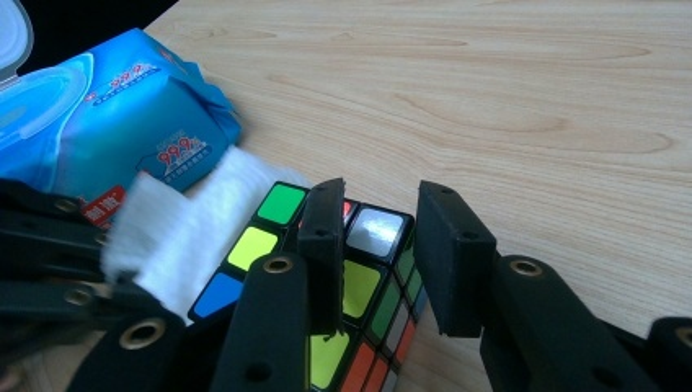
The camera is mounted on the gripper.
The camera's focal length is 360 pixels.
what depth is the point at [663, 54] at 18.5 cm
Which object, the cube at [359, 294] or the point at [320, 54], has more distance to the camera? the point at [320, 54]
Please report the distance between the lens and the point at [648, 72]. 18.0 cm
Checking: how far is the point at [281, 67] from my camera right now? 29.2 cm
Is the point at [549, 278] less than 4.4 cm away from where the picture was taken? no
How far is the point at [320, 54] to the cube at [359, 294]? 24.1 cm
